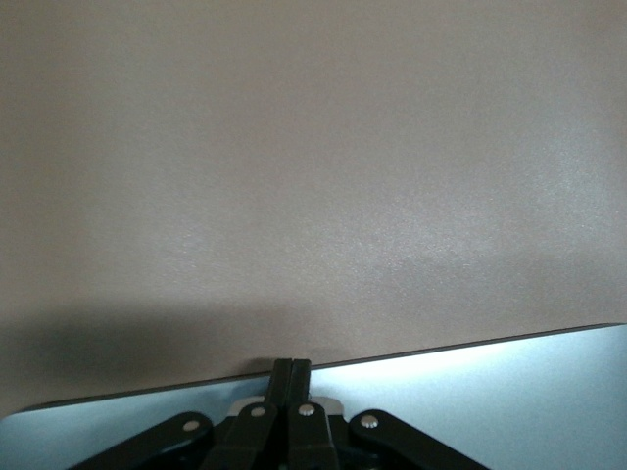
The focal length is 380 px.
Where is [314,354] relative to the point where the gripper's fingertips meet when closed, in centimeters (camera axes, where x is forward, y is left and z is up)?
(1.5, -1.0, 0.8)

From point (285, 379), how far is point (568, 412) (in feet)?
0.482

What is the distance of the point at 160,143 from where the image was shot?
0.184m

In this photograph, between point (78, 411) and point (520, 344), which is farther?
point (520, 344)

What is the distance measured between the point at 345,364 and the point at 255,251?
68 mm

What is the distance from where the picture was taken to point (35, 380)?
164 mm

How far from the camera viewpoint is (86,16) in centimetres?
18.8

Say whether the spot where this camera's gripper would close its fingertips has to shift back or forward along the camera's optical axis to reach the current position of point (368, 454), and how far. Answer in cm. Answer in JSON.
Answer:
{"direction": "back", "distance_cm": 6.1}

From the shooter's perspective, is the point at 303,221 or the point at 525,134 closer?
the point at 303,221

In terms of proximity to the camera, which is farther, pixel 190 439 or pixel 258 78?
pixel 258 78

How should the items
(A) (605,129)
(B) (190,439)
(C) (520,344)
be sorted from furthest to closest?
1. (A) (605,129)
2. (C) (520,344)
3. (B) (190,439)

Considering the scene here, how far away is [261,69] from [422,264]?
13.0 cm

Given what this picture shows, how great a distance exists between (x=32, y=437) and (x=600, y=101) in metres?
0.328

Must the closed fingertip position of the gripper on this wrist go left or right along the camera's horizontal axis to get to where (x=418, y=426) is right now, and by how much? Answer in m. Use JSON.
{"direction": "right", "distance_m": 0.058}

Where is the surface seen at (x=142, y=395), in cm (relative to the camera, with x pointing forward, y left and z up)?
(16.2, 7.5, -6.7)

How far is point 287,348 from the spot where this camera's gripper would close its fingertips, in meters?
0.018

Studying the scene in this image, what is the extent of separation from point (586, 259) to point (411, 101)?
0.415 feet

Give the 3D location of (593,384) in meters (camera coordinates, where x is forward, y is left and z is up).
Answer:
(0.189, -0.139, -0.073)

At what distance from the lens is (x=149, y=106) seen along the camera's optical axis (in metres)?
0.185

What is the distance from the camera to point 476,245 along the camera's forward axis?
0.196 m

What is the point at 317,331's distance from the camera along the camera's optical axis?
0.593ft

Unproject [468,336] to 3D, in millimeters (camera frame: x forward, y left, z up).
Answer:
(189, -76, -49)

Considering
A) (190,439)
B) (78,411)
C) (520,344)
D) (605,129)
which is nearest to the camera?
(190,439)

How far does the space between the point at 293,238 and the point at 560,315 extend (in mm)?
145

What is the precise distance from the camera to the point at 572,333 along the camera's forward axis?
19.2 cm

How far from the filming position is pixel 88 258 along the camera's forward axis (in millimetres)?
173

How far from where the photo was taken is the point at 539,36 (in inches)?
8.52
